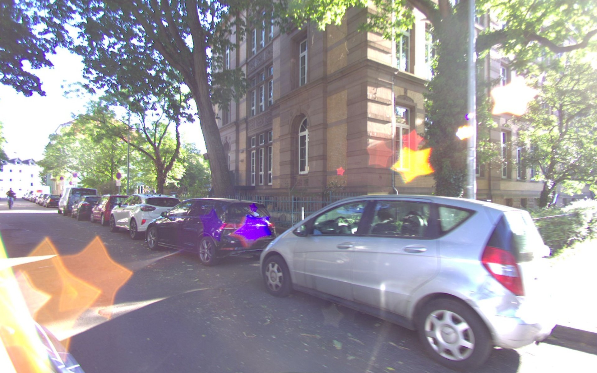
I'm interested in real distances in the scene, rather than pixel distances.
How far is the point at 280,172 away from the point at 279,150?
4.94 ft

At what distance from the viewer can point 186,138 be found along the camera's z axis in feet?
215

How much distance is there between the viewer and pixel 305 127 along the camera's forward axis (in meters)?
17.5

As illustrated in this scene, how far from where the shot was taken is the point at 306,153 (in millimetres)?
17390

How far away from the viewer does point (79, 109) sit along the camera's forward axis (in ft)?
81.4

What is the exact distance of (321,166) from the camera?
14782 mm

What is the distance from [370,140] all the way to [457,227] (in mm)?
10094

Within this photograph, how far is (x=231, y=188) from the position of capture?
49.4 ft

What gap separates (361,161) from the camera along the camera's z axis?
42.5 feet

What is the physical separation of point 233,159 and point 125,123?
864 centimetres

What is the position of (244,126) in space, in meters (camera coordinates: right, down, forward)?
(-3.65, -4.24, 22.97)

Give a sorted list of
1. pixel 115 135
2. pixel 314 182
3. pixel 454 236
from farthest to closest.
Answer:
pixel 115 135 > pixel 314 182 > pixel 454 236

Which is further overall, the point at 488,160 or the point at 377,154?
the point at 377,154

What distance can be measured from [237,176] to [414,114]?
1362 centimetres

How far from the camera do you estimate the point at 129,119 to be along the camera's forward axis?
23725mm

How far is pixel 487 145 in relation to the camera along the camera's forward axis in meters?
9.23

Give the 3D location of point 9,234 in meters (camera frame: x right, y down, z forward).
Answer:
(-9.80, 1.63, 10.69)

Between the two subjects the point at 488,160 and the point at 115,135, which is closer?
the point at 488,160

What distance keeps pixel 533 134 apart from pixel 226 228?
20.5 metres

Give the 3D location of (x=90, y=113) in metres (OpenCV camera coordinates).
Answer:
(-16.95, -5.81, 25.93)

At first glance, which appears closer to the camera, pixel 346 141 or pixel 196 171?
pixel 346 141

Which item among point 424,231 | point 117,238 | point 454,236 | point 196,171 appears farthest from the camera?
point 196,171

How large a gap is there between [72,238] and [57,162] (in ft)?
119
